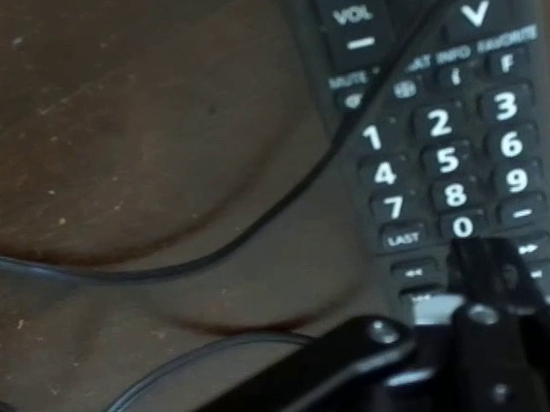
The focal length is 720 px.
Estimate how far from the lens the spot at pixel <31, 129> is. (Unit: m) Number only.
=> 0.19
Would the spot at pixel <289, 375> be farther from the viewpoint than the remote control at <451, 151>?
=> Nope.
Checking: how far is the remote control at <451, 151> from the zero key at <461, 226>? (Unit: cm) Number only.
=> 2
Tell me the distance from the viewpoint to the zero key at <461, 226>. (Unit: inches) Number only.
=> 7
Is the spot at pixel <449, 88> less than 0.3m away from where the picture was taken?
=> Yep.
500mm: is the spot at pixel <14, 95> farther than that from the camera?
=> Nope.
